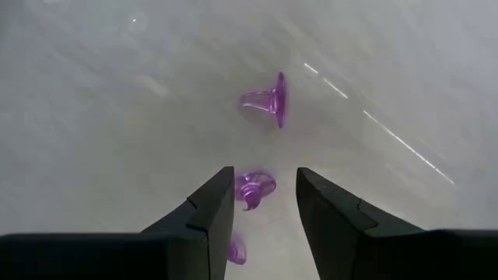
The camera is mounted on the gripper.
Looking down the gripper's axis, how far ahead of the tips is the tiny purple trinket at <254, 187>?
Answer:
Around 18 mm
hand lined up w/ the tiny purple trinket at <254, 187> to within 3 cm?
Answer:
Yes
